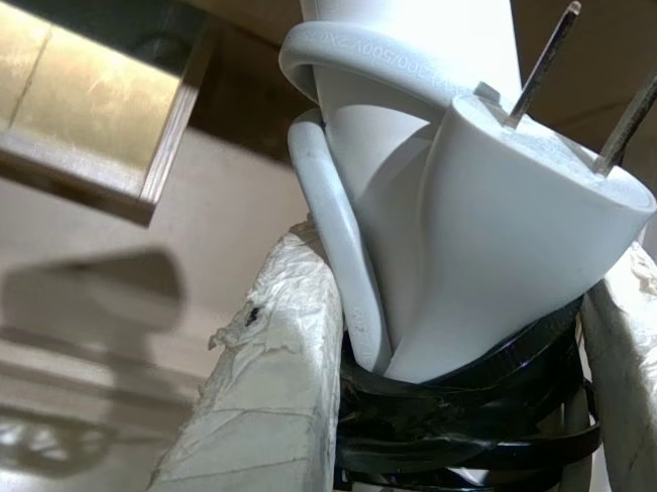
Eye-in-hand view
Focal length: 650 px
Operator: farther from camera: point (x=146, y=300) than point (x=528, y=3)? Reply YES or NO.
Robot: YES
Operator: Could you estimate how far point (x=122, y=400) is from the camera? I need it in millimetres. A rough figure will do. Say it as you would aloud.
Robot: six hundred fourteen millimetres
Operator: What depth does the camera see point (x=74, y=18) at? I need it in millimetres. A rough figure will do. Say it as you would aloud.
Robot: seven hundred eighty-seven millimetres
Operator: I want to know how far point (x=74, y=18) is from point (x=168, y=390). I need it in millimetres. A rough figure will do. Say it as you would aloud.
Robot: four hundred thirty-six millimetres
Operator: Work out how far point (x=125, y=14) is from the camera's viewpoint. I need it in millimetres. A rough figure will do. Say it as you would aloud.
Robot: eight hundred three millimetres
